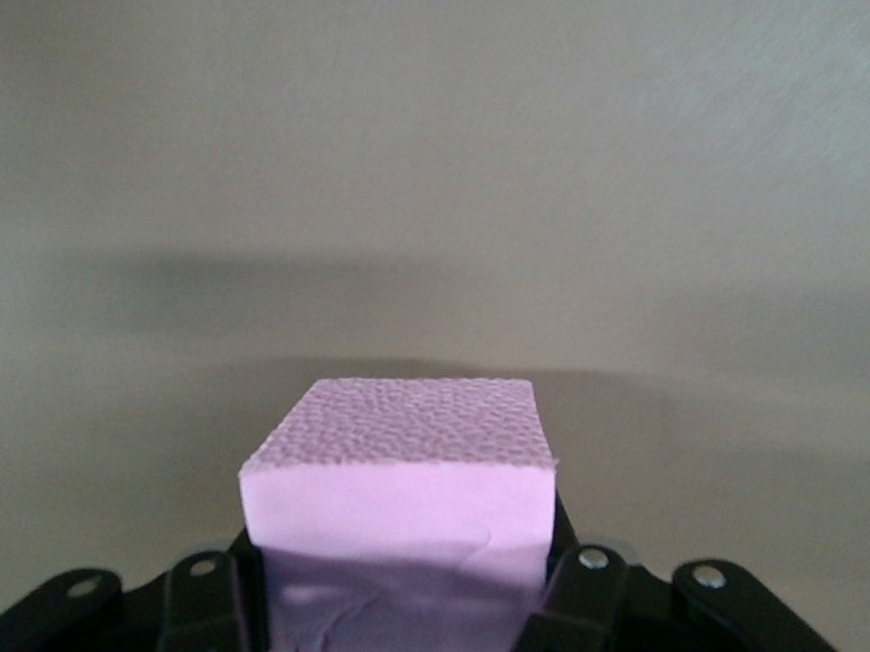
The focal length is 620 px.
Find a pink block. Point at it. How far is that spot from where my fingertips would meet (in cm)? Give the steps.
Where the fingertips would meet: pixel (416, 496), depth ~ 16.4 cm
Pink block: pixel (398, 496), depth ~ 11.1 cm
Ahead = object depth - fingertip depth = 11.1 - 16.4 = -5.3 cm
Right of the fingertips ~ 0.0 cm
Down from the fingertips ~ -1.9 cm
Distance = sqrt(ahead**2 + right**2 + down**2) = sqrt((-5.3)**2 + 0.0**2 + (-1.9)**2) = 5.6 cm
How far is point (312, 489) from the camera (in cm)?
11.3
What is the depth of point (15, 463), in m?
0.260
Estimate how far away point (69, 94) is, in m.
0.233
